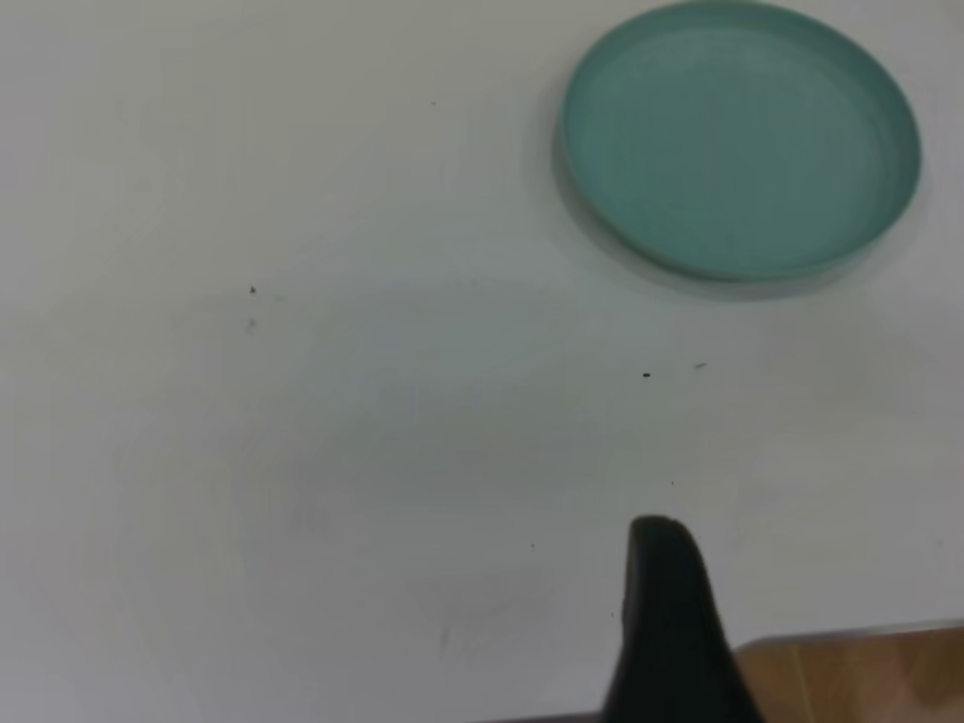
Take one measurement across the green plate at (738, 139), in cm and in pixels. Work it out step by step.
True span: about 19.7 cm
Edges: (562, 140), (919, 140)
Span in the image = 919 - 562 = 357 px
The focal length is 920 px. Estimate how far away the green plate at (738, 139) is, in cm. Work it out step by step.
Distance = focal length * true span / span in the image = 920 * 19.7 / 357 = 50.8 cm
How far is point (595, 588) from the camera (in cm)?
42.0
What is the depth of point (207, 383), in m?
0.467
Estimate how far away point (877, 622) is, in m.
0.414
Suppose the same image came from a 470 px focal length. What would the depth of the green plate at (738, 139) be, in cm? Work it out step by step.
Distance = focal length * true span / span in the image = 470 * 19.7 / 357 = 25.9 cm
